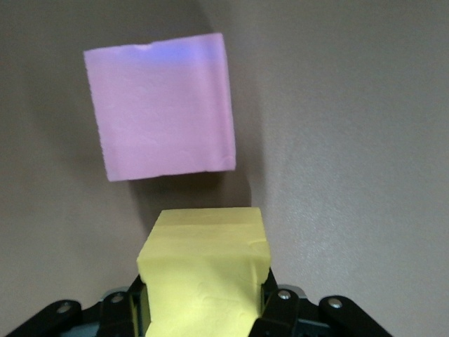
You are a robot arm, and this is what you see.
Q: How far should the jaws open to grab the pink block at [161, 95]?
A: around 6.3 centimetres
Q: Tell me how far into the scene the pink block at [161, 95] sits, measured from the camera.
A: around 12.4 centimetres
